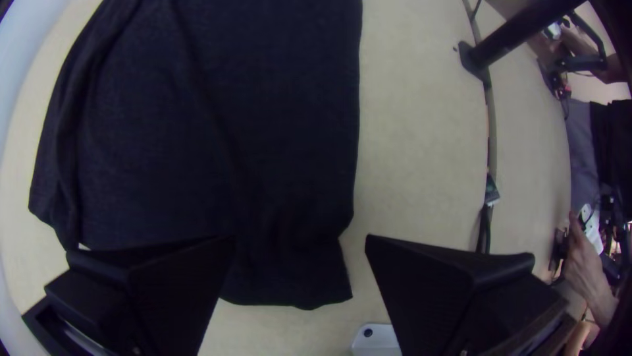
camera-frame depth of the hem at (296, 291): 15 centimetres
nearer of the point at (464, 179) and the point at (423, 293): The point at (423, 293)
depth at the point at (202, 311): 7 centimetres
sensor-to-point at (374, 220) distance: 16 centimetres
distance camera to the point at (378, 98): 17 centimetres
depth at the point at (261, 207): 15 centimetres
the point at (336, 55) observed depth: 17 centimetres
